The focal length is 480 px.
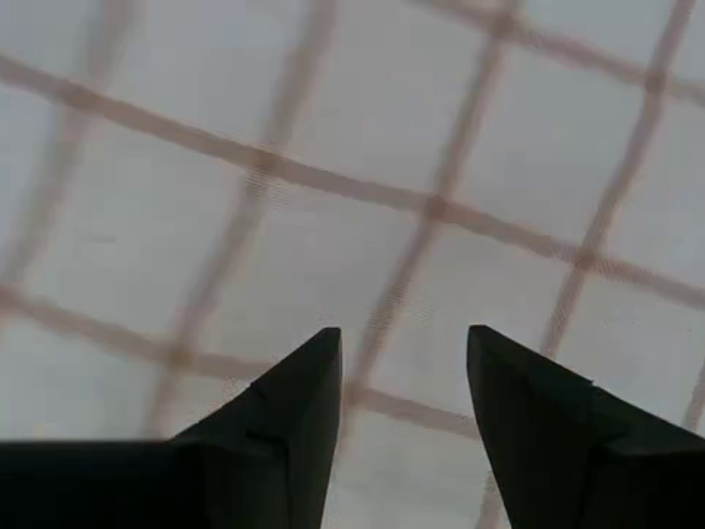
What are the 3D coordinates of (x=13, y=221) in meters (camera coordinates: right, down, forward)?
(-0.102, -0.013, 0.145)

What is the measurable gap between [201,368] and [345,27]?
11.4 centimetres

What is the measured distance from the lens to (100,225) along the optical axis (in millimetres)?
146

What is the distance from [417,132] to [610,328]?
9.0 centimetres

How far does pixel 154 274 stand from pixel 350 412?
7.5cm

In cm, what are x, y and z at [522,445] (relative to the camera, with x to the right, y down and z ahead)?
(2.8, 3.0, 7.8)

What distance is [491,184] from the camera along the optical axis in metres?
0.150

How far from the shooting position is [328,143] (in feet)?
0.485

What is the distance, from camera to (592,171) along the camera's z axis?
0.151 metres

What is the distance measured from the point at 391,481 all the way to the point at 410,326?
2.00 inches

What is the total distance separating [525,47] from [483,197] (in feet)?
0.161

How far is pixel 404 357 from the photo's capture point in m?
0.151

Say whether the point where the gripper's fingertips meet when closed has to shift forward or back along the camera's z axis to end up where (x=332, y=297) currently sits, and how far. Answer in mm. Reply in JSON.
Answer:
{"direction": "forward", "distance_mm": 41}

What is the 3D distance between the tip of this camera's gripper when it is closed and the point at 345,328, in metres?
0.044

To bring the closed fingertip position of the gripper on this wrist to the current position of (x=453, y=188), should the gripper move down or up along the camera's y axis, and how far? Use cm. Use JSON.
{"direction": "up", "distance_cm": 4.4}

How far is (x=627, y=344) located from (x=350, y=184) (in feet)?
0.347

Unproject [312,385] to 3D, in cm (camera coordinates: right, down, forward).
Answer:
(-0.6, 1.9, 7.4)

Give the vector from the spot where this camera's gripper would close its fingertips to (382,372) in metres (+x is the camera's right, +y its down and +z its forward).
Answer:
(-0.004, 0.014, 0.042)

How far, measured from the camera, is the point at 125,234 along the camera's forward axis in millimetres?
147

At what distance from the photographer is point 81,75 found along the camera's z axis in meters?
0.145

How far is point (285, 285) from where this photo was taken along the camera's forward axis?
0.489ft

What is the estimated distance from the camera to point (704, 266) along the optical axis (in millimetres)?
154
